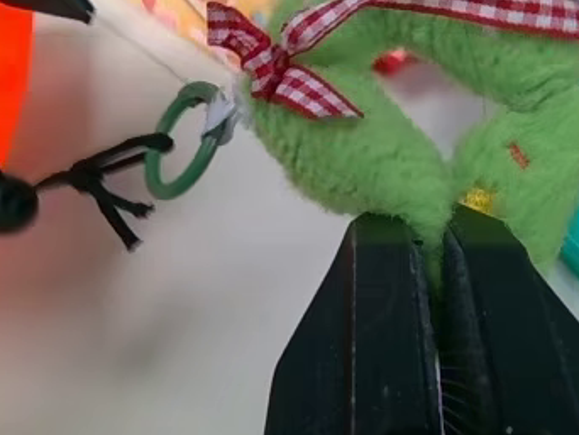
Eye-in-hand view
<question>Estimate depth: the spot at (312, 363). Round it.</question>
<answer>Maybe 7 centimetres.</answer>
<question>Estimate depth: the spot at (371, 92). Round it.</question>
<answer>Maybe 10 centimetres.</answer>
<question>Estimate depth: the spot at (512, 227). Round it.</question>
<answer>Maybe 10 centimetres.</answer>
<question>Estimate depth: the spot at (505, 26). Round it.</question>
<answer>Maybe 10 centimetres.</answer>
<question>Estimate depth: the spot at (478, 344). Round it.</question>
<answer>Maybe 7 centimetres.</answer>
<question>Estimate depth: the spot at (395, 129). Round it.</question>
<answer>Maybe 10 centimetres.</answer>
